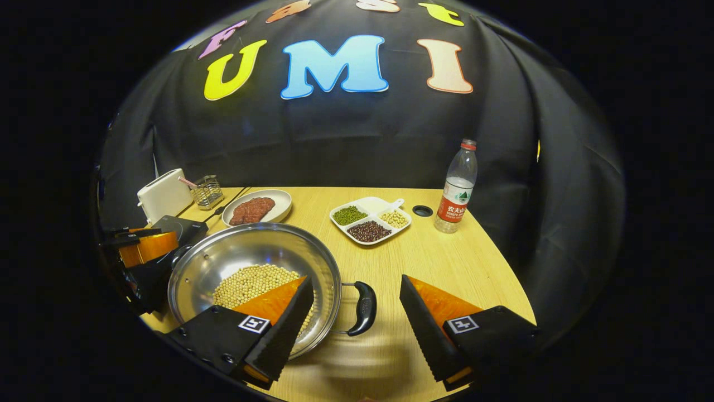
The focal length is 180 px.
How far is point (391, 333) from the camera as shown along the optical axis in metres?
0.176

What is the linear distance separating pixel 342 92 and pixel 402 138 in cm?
26.0

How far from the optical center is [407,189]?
60.9 centimetres

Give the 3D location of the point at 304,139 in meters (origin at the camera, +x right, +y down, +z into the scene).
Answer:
(-0.185, -0.254, 0.562)

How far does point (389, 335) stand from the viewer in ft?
0.571

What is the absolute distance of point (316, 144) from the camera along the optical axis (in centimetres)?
57.1

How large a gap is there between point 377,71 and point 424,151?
1.137ft

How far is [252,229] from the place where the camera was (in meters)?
0.279

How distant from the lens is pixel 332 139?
0.559m

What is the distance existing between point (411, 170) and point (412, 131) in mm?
152

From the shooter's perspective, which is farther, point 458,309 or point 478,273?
point 478,273

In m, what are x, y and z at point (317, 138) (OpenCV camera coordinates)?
(-0.136, -0.256, 0.558)

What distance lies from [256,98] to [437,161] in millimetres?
707

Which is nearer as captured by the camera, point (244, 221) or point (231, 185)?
point (244, 221)

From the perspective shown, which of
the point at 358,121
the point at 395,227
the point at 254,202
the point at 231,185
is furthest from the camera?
the point at 231,185

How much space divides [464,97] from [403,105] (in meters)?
0.226

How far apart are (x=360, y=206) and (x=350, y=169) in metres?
0.209

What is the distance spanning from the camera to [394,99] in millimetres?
469

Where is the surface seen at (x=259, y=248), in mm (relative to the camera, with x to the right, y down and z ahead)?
(-176, 87, 279)

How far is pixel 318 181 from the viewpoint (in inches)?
25.23

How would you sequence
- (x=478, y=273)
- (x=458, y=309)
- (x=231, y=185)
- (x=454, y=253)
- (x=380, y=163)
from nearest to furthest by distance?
(x=458, y=309)
(x=478, y=273)
(x=454, y=253)
(x=380, y=163)
(x=231, y=185)

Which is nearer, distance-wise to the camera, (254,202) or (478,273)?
(478,273)

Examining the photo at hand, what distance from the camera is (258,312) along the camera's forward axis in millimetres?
78
